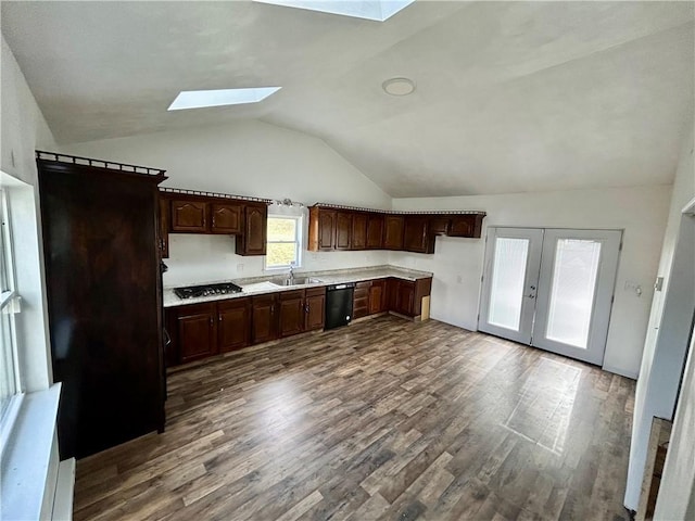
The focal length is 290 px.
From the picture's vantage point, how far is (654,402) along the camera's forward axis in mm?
1917

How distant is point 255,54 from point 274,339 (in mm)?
3645

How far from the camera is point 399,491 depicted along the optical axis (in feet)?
6.82

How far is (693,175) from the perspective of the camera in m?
1.88

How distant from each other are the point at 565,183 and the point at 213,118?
470cm

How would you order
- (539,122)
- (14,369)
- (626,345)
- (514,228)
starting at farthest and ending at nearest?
1. (514,228)
2. (626,345)
3. (539,122)
4. (14,369)

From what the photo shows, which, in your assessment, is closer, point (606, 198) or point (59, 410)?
point (59, 410)

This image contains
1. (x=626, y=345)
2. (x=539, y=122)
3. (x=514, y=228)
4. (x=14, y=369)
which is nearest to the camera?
(x=14, y=369)

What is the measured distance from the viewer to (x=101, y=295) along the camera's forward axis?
7.02ft

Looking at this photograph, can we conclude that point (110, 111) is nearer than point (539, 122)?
Yes

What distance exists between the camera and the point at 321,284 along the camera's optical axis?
15.8ft

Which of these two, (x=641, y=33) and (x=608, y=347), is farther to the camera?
(x=608, y=347)

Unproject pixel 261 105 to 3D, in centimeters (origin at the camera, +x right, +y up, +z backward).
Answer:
(-90, 162, -302)

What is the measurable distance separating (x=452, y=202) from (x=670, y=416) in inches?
169

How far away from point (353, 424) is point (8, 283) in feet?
8.73

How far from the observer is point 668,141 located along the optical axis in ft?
9.49

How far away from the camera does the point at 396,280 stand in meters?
5.98

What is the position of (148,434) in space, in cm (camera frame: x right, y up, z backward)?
(-173, -151, -250)

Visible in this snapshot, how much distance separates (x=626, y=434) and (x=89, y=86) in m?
5.05

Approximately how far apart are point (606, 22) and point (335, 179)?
4109 mm

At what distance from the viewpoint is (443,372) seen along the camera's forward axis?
148 inches

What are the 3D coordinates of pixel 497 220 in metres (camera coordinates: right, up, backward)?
(2.60, 0.68, -4.98)

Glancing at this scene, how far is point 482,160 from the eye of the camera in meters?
4.13
